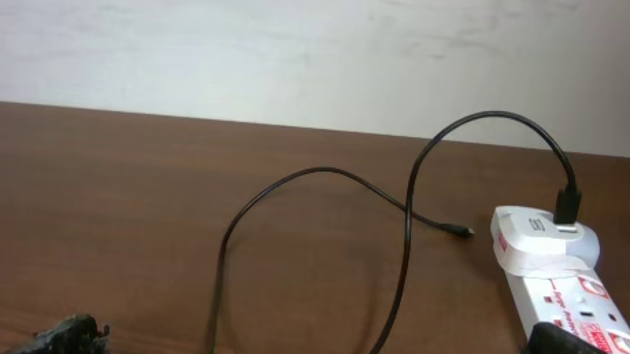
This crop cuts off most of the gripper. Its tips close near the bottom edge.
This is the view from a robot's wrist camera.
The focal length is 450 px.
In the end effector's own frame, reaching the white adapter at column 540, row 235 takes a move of 16.6 cm right, 10.5 cm down and 21.4 cm forward.
